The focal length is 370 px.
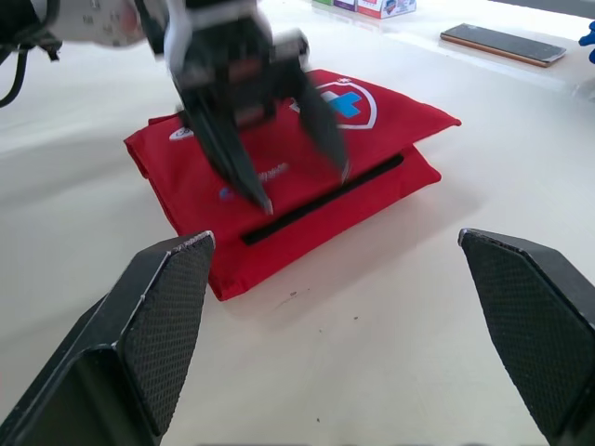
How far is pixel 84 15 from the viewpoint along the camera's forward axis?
25.3 cm

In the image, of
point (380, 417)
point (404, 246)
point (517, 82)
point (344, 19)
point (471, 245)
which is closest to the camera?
point (471, 245)

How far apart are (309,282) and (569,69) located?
46.3cm

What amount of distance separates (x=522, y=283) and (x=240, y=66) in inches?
6.81

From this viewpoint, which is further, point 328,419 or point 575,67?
point 575,67

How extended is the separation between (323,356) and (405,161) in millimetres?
144

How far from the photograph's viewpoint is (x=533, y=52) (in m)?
0.469

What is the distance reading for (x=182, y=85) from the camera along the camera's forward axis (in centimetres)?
19.6

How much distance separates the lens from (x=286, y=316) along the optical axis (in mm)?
201

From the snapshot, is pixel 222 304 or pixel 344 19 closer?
pixel 222 304

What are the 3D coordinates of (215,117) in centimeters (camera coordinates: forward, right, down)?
(19.8, -4.5, -5.9)

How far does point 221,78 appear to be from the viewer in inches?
7.80

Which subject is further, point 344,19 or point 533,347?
point 344,19

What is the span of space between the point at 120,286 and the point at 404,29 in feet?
2.048

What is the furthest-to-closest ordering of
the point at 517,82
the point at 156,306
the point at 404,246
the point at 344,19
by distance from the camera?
the point at 344,19 > the point at 517,82 > the point at 404,246 > the point at 156,306

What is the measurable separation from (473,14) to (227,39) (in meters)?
0.593

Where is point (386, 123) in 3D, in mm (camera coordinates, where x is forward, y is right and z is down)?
(236, 57, -67)

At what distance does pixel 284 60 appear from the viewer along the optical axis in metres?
0.205

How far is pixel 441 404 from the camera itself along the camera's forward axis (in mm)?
161

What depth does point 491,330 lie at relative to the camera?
0.287 feet

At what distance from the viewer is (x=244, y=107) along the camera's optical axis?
218 millimetres

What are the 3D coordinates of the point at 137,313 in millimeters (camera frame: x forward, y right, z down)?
(61, -27, 15)

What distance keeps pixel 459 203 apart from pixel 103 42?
11.52 inches
